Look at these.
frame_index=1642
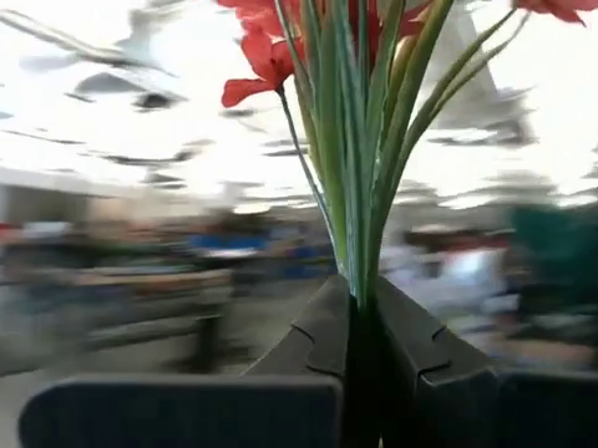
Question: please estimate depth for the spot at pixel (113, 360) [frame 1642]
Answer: 12.2 feet

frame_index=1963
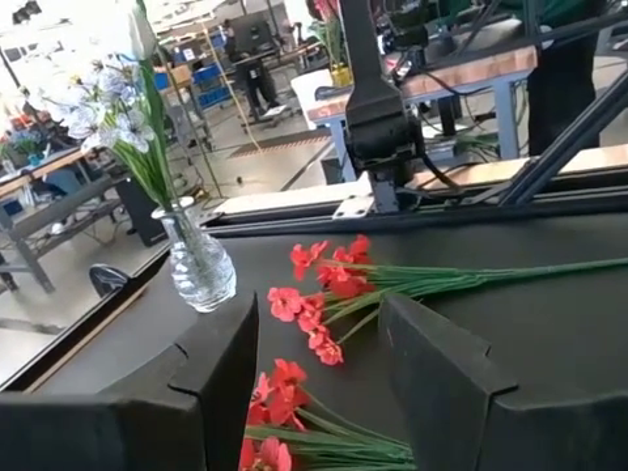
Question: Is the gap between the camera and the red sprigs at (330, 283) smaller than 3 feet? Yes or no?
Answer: yes

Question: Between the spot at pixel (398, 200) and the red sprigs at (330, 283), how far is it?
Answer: 0.6 feet

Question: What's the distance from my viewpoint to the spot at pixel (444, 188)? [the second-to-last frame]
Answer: 12.5 feet

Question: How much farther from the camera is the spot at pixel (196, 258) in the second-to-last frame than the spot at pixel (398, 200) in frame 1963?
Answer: 12.7 feet

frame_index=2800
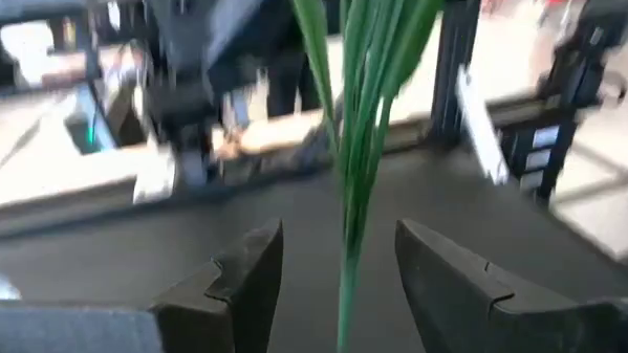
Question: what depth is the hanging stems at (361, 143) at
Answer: 0.3 feet

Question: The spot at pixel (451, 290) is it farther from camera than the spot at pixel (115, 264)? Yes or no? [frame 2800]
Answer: no

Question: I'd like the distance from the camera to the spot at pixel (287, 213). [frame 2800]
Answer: 1.3 feet

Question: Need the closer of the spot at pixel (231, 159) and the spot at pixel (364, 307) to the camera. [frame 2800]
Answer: the spot at pixel (364, 307)

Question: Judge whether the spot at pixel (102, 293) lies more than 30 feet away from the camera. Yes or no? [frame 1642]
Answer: no

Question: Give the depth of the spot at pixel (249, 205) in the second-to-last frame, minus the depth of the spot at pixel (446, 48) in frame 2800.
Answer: 1.0 feet

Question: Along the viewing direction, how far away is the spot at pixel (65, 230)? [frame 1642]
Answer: 14.0 feet

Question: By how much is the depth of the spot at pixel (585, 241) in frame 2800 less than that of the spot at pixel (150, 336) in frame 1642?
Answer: 11.8 feet

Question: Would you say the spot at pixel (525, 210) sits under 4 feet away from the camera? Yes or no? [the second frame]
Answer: yes

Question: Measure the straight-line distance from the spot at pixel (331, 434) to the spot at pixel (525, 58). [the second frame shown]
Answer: 4.3 feet

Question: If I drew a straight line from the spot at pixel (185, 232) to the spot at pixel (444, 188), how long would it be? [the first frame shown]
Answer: 9.1 feet

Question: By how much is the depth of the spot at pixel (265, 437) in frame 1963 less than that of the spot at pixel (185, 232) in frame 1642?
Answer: 14.0 feet

